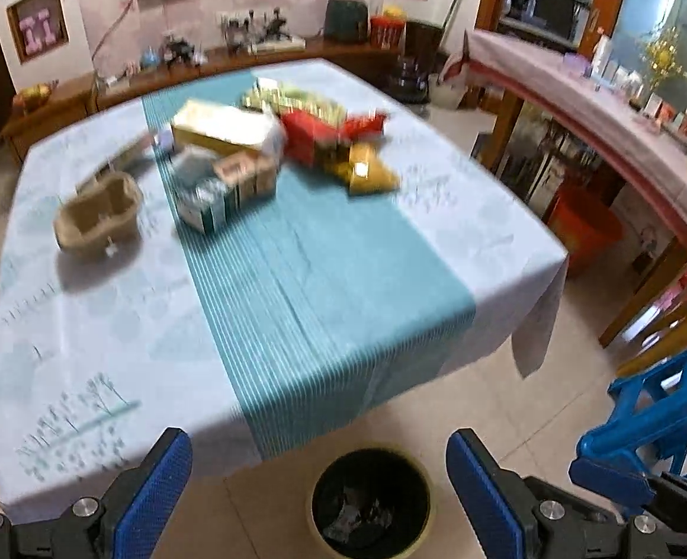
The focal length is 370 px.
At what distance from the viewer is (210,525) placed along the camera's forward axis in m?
0.666

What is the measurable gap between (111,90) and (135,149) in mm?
1551

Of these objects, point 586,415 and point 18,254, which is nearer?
point 18,254

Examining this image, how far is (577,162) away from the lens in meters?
1.253

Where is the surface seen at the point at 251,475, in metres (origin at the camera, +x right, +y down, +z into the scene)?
(-0.217, 0.462, 0.760)

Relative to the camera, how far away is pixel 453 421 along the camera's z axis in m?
0.890

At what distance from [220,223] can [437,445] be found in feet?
2.556

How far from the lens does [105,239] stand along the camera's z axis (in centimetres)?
29.9

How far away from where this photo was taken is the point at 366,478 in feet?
2.418

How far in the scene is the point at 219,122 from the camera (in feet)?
1.238

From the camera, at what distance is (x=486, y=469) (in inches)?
3.35

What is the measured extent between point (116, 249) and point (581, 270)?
154.5cm

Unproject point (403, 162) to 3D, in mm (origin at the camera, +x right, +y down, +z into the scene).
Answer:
(80, -157, 463)

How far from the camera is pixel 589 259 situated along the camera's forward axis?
47.77 inches

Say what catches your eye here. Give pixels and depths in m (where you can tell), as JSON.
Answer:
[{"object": "yellow packet", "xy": [367, 170], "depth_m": 0.403}, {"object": "blue stool", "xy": [672, 410]}, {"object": "brown pulp tray", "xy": [100, 220]}, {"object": "yellow bin", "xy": [371, 508], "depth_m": 0.706}, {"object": "teal carton", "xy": [204, 203], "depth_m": 0.326}, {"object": "cream box", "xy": [225, 128], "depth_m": 0.377}]

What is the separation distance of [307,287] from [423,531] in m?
0.504

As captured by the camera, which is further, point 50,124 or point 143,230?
point 50,124

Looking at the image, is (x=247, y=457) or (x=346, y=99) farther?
(x=346, y=99)
